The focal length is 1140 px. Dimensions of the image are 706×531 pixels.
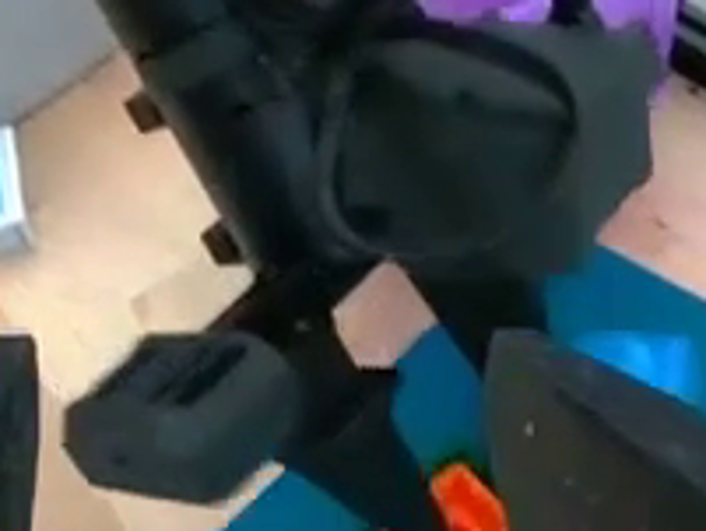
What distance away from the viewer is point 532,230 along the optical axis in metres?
0.25

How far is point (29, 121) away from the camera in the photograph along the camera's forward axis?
558 mm

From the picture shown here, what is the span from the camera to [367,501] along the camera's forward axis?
0.957 ft

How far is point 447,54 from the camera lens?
0.786 ft

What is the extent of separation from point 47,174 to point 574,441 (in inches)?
18.65

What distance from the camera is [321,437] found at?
27.2cm

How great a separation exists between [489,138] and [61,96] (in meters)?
0.38

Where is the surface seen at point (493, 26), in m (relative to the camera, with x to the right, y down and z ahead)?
(0.028, -0.050, 0.242)

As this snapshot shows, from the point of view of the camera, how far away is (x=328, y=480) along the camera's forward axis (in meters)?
0.28

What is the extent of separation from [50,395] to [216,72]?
23.9cm

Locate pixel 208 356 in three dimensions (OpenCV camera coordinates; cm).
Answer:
(-3.1, 1.9, 23.8)

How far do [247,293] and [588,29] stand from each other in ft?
0.32

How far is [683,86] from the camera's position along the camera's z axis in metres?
0.51

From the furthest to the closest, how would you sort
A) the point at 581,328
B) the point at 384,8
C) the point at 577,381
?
the point at 581,328 > the point at 384,8 > the point at 577,381

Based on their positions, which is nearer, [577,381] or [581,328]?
[577,381]

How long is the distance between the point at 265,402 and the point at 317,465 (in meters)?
0.05

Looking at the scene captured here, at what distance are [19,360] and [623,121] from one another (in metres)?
0.18

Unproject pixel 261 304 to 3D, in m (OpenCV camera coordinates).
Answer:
(-0.022, 0.009, 0.266)

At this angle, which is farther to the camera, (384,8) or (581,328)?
(581,328)

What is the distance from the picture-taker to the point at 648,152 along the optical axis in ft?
0.88

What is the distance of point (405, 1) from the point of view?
9.70 inches

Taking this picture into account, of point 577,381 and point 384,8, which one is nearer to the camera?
point 577,381

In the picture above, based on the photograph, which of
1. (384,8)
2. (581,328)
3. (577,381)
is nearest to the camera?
(577,381)
